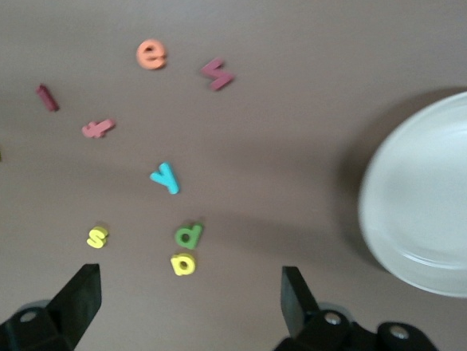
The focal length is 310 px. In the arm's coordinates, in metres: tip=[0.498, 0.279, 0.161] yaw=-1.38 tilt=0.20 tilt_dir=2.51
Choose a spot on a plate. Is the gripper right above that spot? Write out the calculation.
Plate: at (413, 197)
Where the gripper would land: (226, 177)
Error right in the image: about 0.183 m
Error up in the image: about -0.012 m
Image right, in the arm's axes = (cos(yaw), sin(yaw)) = (cos(-1.38), sin(-1.38)) = (0.190, -0.982)
Image up, in the arm's axes = (-sin(yaw), cos(yaw)) = (0.982, 0.190)
Move = error right * image right + error up * image up = 0.183 * (0.190, -0.982) + (-0.012) * (0.982, 0.190) = (0.023, -0.182) m
Target = tip + move = (0.498, 0.279) + (0.023, -0.182) = (0.521, 0.097) m
Length of the move = sqrt(0.023^2 + (-0.182)^2) = 0.183 m
Lined up (within 0.02 m)? 0.183 >= 0.02, so no
